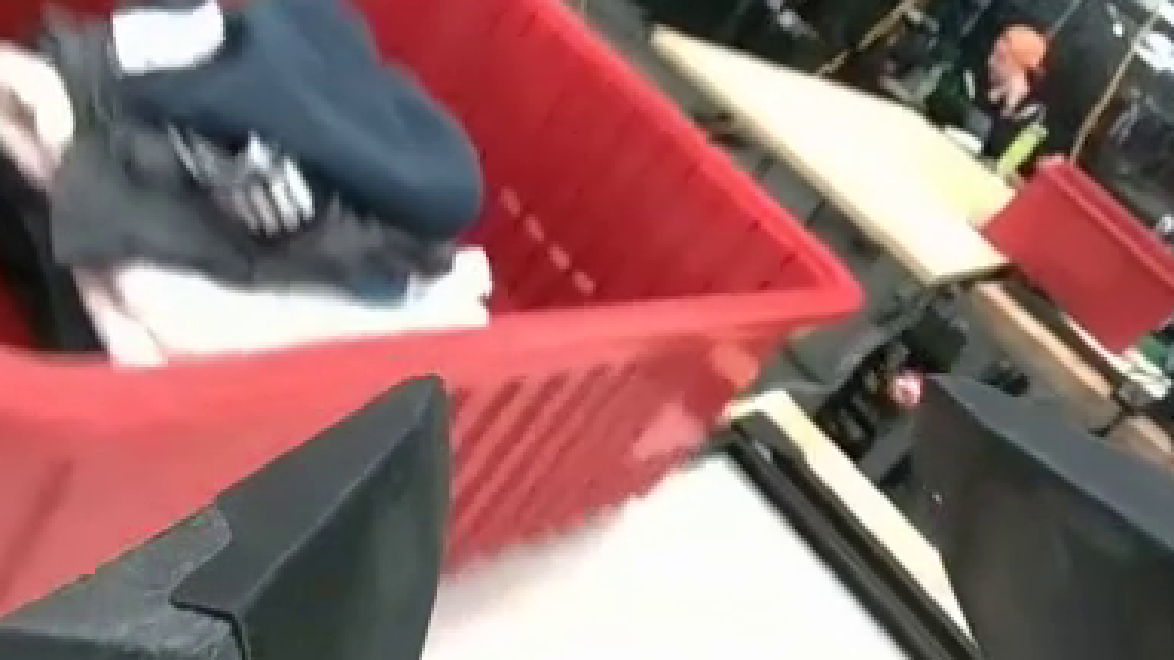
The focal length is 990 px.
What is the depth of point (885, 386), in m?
2.637
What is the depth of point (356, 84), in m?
0.522
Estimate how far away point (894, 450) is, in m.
2.442
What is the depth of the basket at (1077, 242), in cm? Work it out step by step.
Real span ≈ 41.7 cm
Edge pixels: (1020, 191), (1162, 321)
Span in pixels = √((1162 - 1020)² + (321 - 191)²) = 193 px
Distance = focal length · real span / span in pixels = 990 · 41.7 / 193 = 213.9 cm
